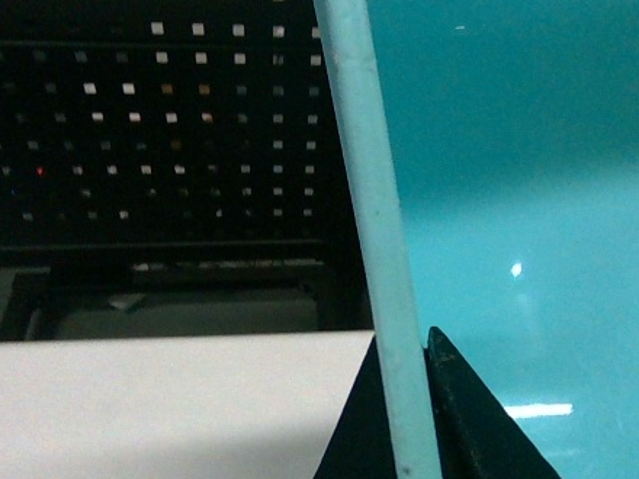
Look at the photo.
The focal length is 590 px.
the spot at pixel (55, 84) depth value: 57.0 cm.
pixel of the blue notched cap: No blue notched cap visible.
camera depth of the spot at pixel (47, 148): 63.8 cm.
